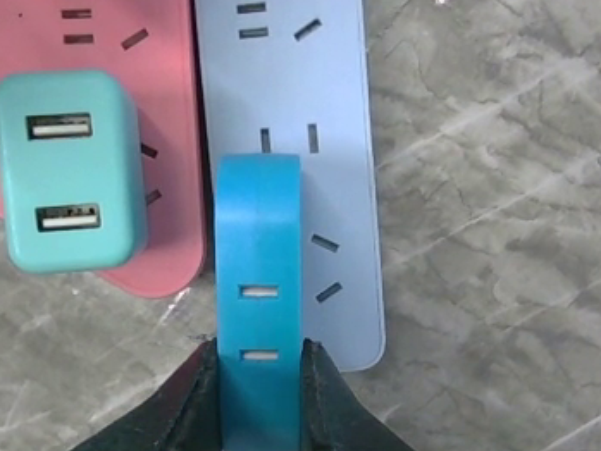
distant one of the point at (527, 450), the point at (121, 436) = The point at (527, 450).
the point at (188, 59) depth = 0.18 m.
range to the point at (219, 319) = 0.13 m.
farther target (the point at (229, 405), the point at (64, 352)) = The point at (64, 352).
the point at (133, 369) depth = 0.22 m.
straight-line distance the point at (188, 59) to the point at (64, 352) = 0.10 m.
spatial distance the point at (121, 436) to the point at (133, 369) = 0.13 m.
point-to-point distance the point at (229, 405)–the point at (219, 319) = 0.03 m.
